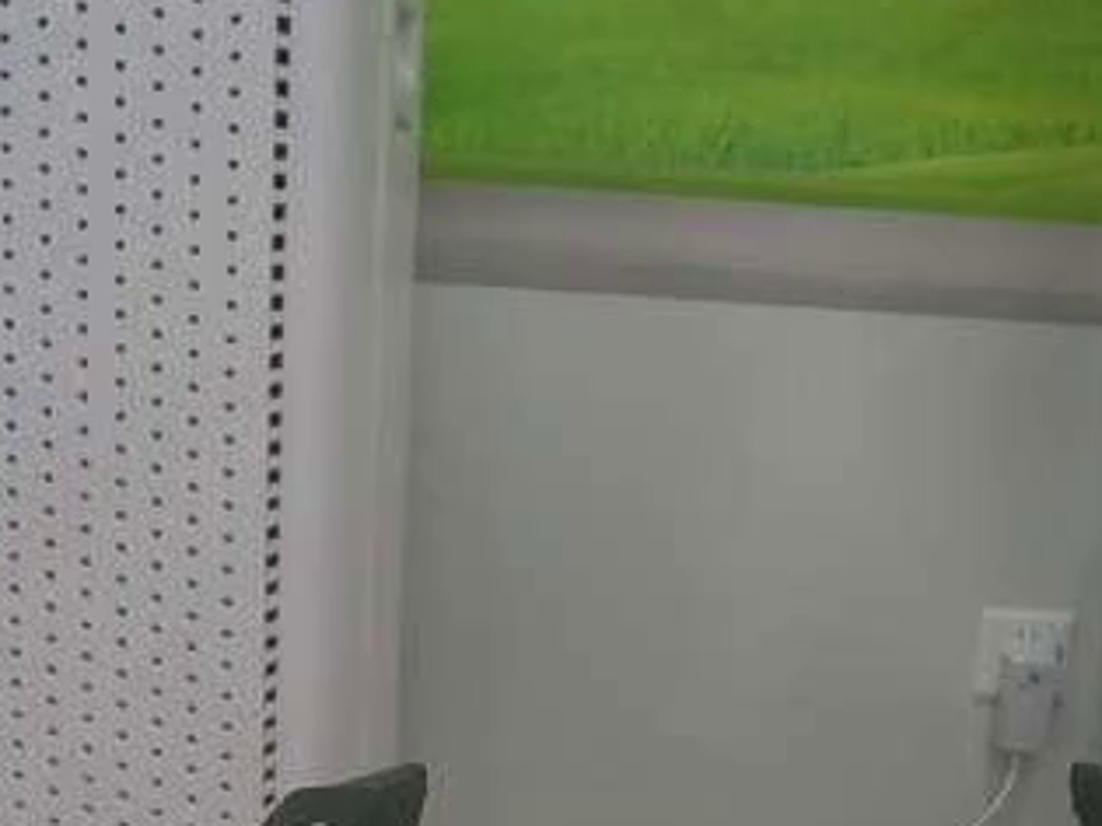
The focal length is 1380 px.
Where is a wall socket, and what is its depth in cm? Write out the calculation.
Pixel: (1012, 631)
Opposite edges: (977, 656), (1068, 656)
Size in the image = 1068 - 977 = 91 px
Actual size ~ 8.1 cm
Depth = focal length * actual size / size in the image = 1380 * 8.1 / 91 = 122.8 cm
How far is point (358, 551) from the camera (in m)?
0.747
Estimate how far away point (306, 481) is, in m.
0.673
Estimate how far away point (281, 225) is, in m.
0.641
